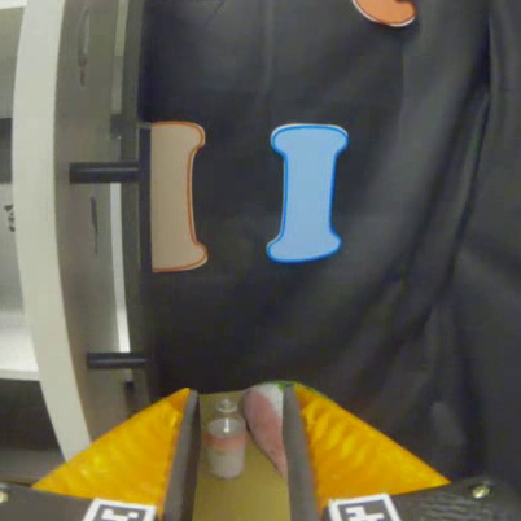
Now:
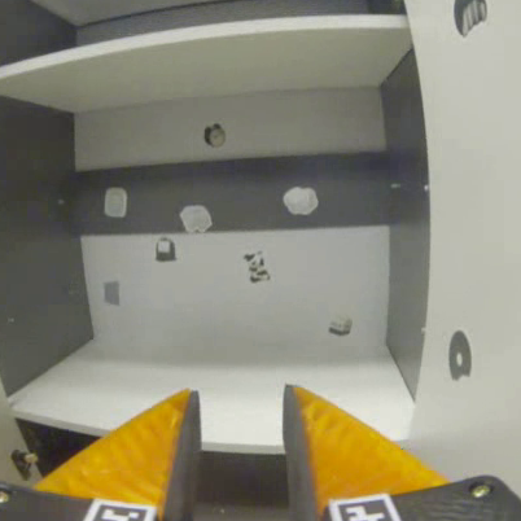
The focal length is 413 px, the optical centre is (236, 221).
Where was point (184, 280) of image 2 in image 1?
out of view
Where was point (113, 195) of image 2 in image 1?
out of view
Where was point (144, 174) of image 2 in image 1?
out of view
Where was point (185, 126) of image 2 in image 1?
out of view
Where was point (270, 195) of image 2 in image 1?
hidden
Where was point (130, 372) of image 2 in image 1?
out of view
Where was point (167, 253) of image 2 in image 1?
out of view
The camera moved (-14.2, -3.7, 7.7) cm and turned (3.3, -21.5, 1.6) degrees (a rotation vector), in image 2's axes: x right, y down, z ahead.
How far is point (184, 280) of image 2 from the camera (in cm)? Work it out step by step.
Match in image 1: out of view, so can't triangulate
Depth by eye: about 60.0 cm
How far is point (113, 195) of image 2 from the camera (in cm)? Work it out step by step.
Match in image 1: out of view, so can't triangulate
Depth by eye: about 60.0 cm
